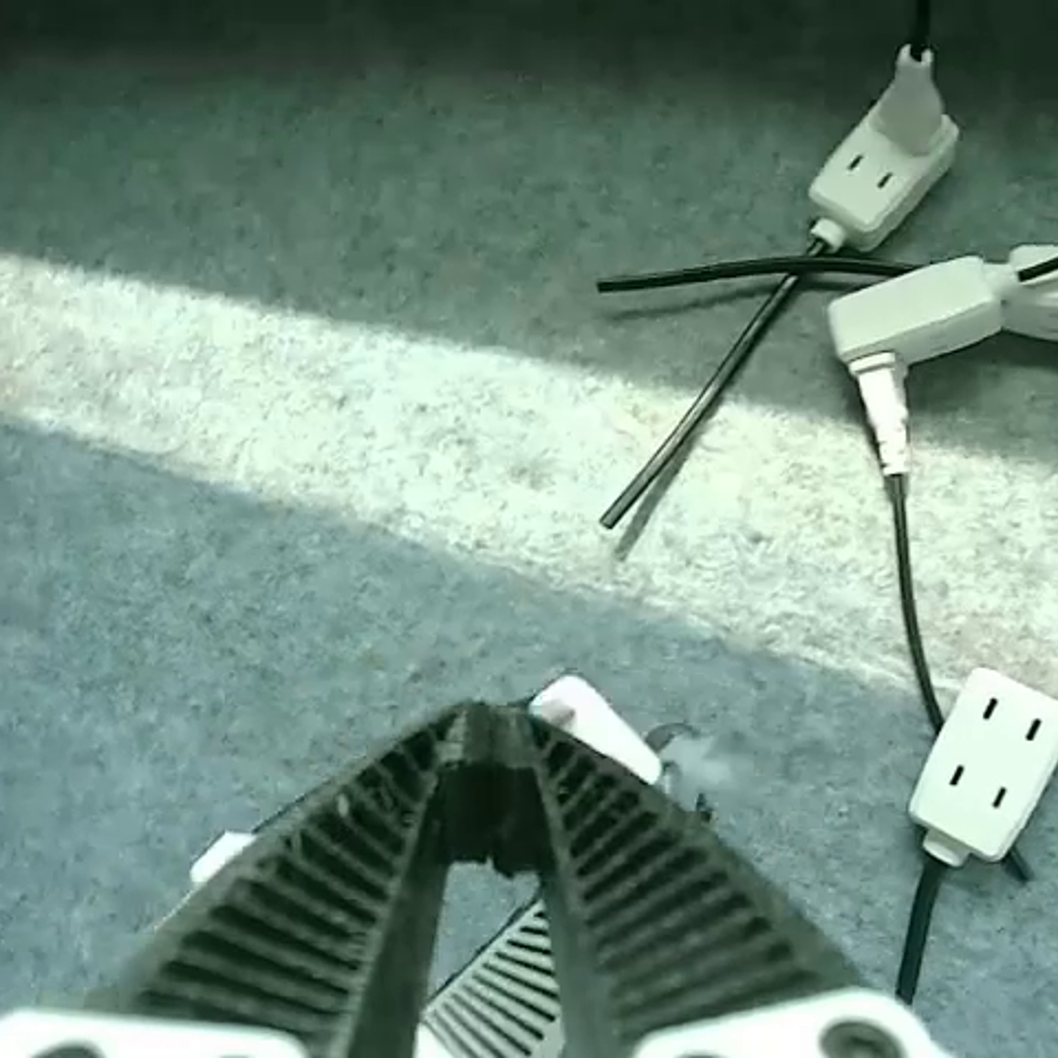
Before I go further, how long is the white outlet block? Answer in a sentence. I'd put the white outlet block at 4.9cm.
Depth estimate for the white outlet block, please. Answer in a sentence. I'd say 28.4cm.
